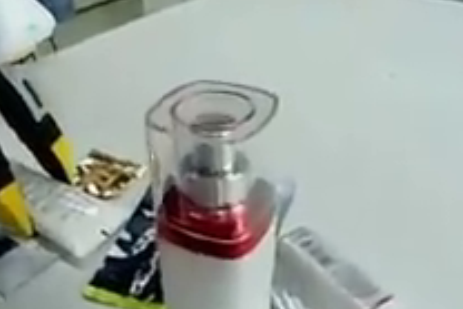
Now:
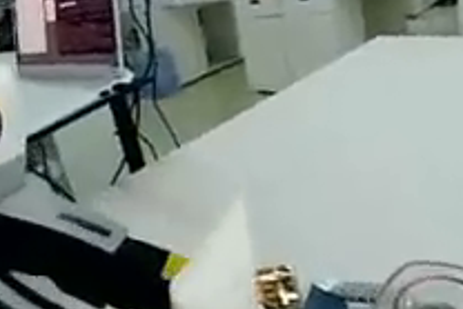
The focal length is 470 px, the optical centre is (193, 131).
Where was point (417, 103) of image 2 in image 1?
[292, 32]
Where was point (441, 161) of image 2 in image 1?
[304, 81]
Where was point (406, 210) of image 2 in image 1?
hidden
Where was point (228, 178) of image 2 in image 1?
[97, 80]
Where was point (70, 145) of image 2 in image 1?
out of view
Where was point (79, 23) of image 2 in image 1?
out of view
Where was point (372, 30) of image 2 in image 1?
out of view
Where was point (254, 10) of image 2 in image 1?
out of view
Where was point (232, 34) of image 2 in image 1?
out of view
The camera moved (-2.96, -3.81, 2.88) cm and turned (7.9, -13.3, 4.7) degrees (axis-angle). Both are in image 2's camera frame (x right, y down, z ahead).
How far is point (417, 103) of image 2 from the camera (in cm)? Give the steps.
Same point in image 1: (292, 32)
Lens distortion: too large to triangulate
Depth by eye ≈ 67.4 cm
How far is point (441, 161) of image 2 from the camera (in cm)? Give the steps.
Same point in image 1: (304, 81)
Lens distortion: too large to triangulate
Depth by eye ≈ 49.7 cm
